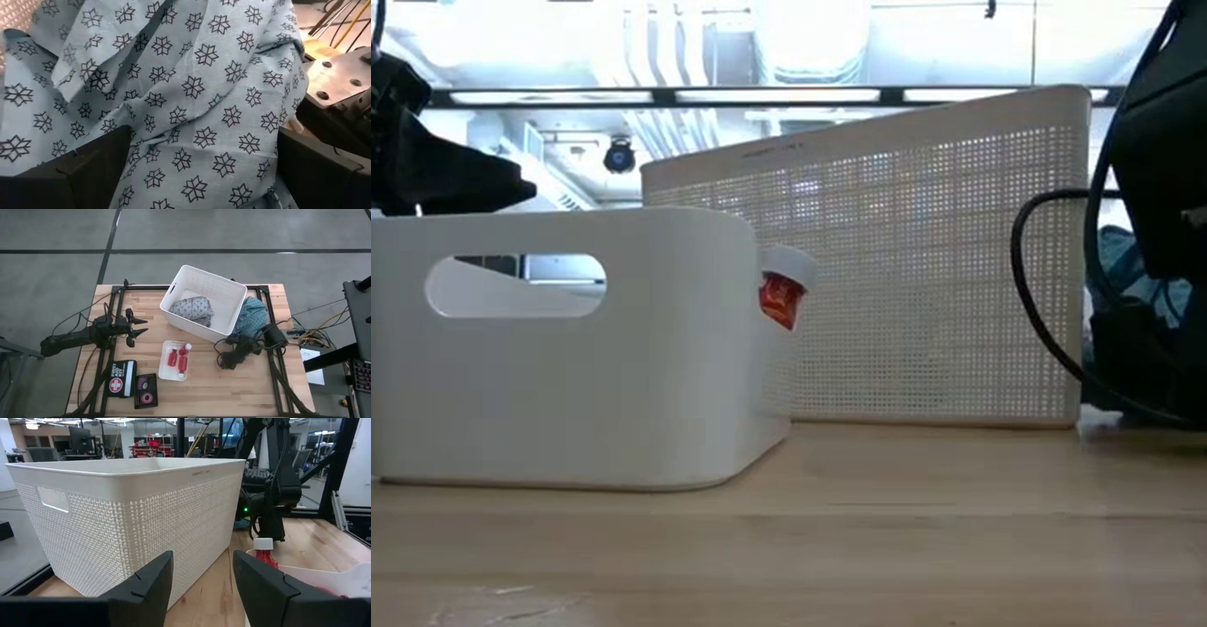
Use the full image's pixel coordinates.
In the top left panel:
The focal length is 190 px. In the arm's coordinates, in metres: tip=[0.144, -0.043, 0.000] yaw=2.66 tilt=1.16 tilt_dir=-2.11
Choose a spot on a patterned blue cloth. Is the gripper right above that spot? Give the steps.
Patterned blue cloth: pixel (191, 87)
Spot straight below the gripper: (203, 137)
Gap right in the image ≈ -0.011 m
Gap up in the image ≈ 0.010 m
Image right, in the arm's axes = (cos(yaw), sin(yaw)) = (cos(2.66), sin(2.66)) = (-0.886, 0.463)
Image up, in the arm's axes = (-sin(yaw), cos(yaw)) = (-0.463, -0.886)
Move = gap right × image right + gap up × image up = -0.011 × (-0.886, 0.463) + 0.010 × (-0.463, -0.886) = (0.005, -0.014) m
New position = tip + move = (0.144, -0.043) + (0.005, -0.014) = (0.149, -0.057) m
Length of the move = √(0.005² + (-0.014)²) = 0.015 m
Lined up (within 0.02 m)? 0.015 < 0.02, so yes
